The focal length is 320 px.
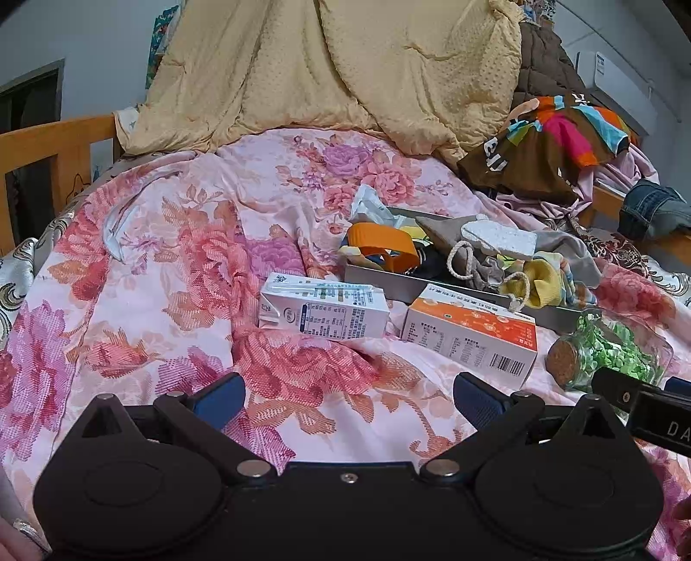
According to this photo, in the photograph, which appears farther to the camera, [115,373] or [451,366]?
[451,366]

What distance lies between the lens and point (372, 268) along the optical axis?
36.7cm

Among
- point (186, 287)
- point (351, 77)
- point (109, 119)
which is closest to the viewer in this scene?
point (186, 287)

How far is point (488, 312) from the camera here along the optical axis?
305mm

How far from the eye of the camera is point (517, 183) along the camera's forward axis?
663 mm

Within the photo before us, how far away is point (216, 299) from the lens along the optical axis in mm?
247

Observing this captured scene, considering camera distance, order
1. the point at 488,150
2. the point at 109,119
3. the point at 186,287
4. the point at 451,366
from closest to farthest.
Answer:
the point at 186,287, the point at 451,366, the point at 109,119, the point at 488,150

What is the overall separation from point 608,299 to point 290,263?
512mm

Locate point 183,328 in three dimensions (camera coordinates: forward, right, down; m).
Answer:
(0.213, -0.121, 0.022)

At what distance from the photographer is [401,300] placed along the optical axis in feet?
1.215

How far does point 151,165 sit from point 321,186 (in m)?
0.368

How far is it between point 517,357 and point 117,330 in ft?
1.022

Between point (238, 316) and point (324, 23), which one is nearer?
point (238, 316)

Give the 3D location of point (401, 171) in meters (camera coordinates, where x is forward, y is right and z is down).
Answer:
(0.759, 0.131, -0.317)

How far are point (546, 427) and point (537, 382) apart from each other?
227 mm

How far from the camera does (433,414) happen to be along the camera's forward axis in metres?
0.198

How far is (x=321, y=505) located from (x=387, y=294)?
0.326m

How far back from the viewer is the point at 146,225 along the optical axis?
254 millimetres

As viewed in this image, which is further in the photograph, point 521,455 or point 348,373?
point 348,373

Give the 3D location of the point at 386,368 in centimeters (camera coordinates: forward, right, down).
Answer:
(24.7, 2.9, 5.5)

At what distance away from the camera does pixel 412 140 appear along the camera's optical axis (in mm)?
751

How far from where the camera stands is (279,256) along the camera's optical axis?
0.391 m

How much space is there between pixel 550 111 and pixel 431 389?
0.861 meters
